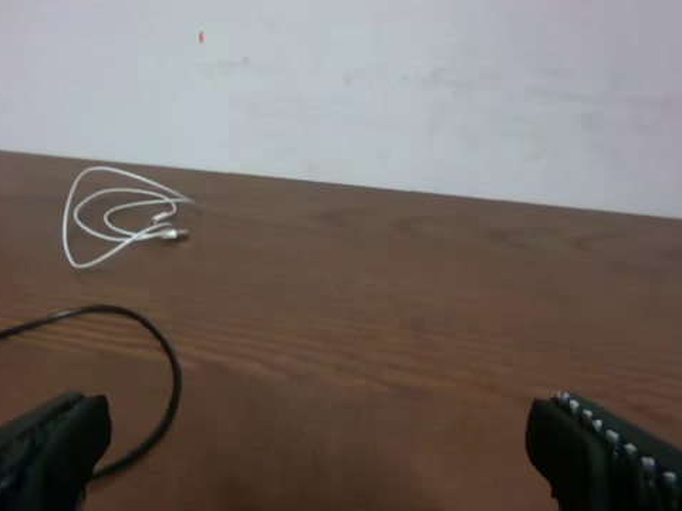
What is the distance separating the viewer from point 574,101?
21.82 inches

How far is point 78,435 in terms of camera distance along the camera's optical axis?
78 millimetres

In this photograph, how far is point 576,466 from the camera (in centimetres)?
7.8

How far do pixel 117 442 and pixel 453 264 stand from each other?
1.101 ft

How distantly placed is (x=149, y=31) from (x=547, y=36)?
46.2 centimetres

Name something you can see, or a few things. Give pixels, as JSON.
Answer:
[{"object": "small white cable", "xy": [122, 219]}]

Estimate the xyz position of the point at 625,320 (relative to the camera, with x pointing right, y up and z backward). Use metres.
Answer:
(0.253, -0.058, -0.418)

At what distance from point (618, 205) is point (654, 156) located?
2.74 inches

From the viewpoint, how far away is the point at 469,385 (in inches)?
13.09

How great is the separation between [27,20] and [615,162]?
74.9 centimetres

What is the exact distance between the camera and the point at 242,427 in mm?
283

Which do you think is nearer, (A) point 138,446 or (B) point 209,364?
(A) point 138,446

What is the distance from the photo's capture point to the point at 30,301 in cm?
36.3

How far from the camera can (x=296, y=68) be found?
55.5cm

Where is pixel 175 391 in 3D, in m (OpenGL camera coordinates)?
(-0.110, -0.090, -0.300)

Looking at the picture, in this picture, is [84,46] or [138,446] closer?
[138,446]

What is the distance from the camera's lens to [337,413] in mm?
300

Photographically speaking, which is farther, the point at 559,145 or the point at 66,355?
the point at 559,145
